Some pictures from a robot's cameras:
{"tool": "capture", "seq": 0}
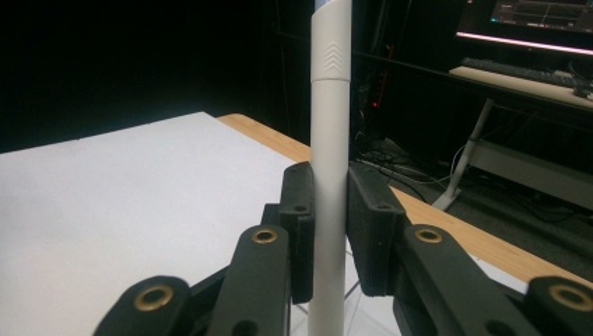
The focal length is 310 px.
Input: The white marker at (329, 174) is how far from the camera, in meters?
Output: I'd say 0.084 m.
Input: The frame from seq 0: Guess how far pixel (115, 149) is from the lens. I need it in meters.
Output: About 0.513 m.
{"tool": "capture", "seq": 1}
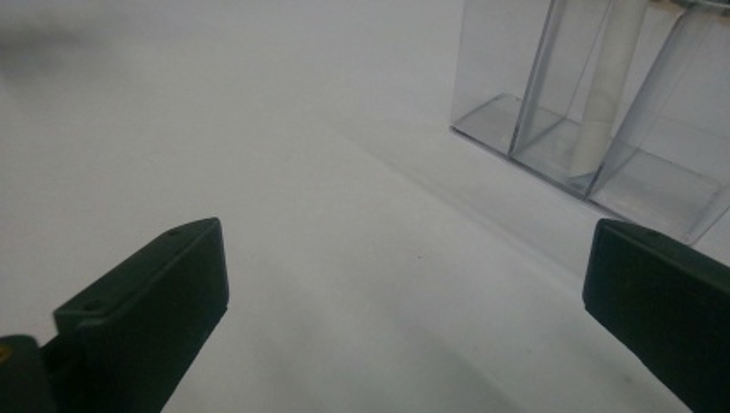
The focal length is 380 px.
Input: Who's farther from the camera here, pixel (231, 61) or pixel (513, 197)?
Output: It would be pixel (231, 61).
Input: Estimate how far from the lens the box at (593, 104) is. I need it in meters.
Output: I'd estimate 0.147 m.
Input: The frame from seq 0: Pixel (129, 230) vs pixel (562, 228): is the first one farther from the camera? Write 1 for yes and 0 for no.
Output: 0
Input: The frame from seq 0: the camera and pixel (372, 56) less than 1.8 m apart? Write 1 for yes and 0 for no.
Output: 1
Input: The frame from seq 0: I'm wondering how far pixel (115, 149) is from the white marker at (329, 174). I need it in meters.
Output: Best guess: 0.534 m.
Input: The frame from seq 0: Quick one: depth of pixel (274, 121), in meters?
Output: Roughly 1.666 m from the viewpoint.
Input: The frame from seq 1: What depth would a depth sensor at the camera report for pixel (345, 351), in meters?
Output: That's 0.126 m.
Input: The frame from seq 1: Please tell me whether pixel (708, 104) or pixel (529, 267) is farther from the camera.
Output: My answer is pixel (529, 267).
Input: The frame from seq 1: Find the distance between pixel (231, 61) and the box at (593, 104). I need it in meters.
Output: Around 0.254 m, point to point.
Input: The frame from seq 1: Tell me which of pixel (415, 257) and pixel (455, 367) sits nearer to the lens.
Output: I'd say pixel (455, 367).
